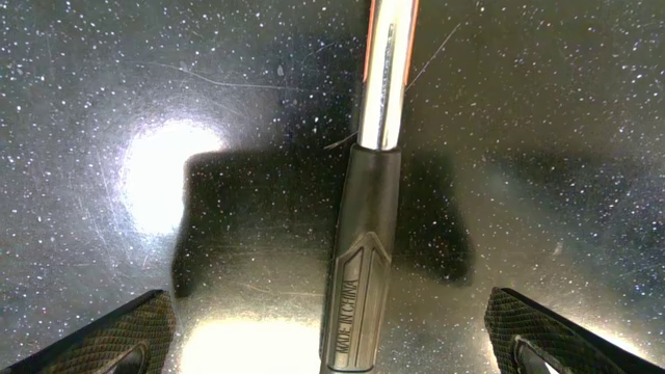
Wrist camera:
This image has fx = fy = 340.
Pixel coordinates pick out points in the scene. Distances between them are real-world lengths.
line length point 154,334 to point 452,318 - 8.8 cm.
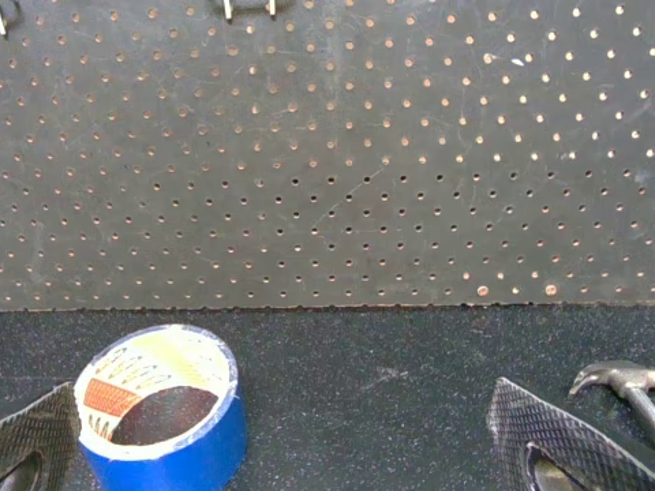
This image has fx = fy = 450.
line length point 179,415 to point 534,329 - 25.8 cm.
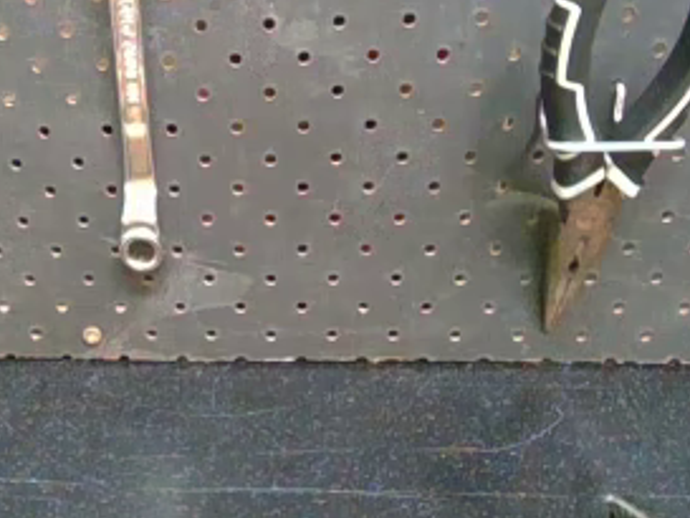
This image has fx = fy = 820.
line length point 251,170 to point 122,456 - 12.5 cm.
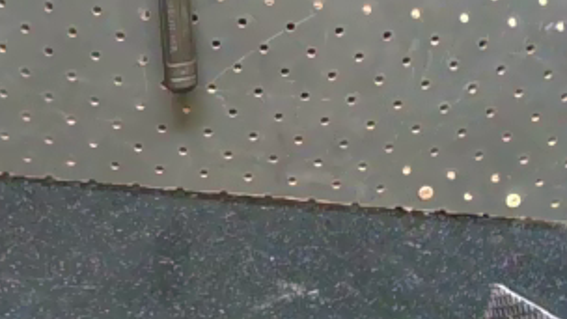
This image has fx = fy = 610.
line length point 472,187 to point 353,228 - 7.5 cm.
